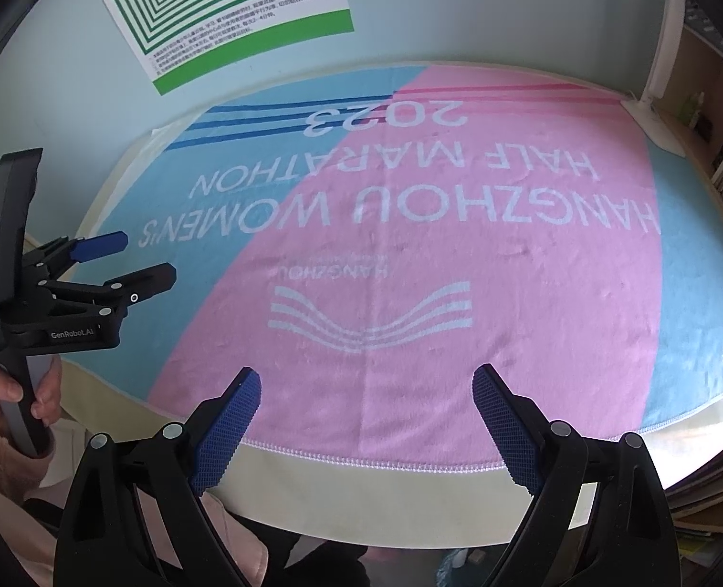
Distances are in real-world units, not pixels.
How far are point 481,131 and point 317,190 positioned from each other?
212 millimetres

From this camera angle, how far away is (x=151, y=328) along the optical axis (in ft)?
0.869

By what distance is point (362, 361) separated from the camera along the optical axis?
8.36 inches

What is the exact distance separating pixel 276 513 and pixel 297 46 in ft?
2.276

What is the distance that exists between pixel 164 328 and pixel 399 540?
0.295 meters

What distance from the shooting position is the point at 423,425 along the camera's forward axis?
0.608 feet

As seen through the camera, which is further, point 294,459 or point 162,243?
point 162,243

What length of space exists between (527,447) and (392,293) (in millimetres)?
173

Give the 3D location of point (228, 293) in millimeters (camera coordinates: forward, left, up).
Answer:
(261, 128, 0)

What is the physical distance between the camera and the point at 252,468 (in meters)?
0.191

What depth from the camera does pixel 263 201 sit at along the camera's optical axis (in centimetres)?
30.4

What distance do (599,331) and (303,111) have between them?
46.2 centimetres

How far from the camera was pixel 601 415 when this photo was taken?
15.5 centimetres

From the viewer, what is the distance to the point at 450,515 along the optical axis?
6.06 inches

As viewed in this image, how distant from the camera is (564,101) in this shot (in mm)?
310

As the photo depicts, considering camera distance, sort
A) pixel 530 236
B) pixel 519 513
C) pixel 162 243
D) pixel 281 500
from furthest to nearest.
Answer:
pixel 162 243 → pixel 530 236 → pixel 281 500 → pixel 519 513

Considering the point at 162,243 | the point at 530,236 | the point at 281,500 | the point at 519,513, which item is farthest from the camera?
the point at 162,243

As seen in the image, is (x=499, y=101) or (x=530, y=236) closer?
(x=530, y=236)

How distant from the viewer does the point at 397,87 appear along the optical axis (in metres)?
0.368

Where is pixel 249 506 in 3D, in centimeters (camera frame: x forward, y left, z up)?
(17.8, 9.1, -17.3)

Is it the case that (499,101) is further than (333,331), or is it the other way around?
(499,101)

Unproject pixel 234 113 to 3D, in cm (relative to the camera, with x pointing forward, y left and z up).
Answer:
(43.4, 24.0, 33.6)

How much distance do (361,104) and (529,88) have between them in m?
0.283
